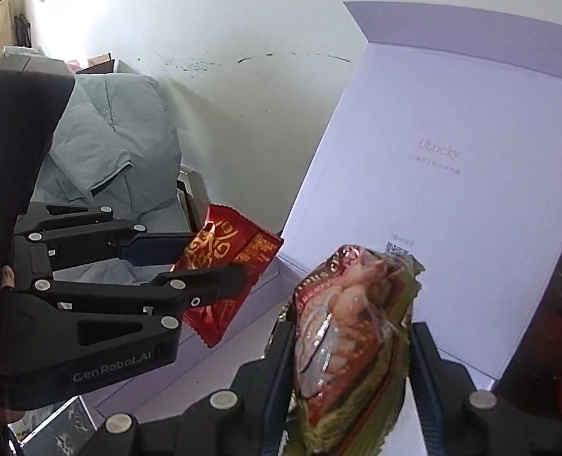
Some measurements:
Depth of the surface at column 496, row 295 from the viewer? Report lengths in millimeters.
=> 204 millimeters.
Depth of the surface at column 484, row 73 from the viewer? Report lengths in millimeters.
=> 229 millimeters.
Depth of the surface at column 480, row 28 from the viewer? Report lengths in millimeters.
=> 203 millimeters.
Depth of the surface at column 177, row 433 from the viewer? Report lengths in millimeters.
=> 64 millimeters.
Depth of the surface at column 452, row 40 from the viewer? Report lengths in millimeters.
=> 236 millimeters.
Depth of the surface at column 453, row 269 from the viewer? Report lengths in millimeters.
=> 227 millimeters.
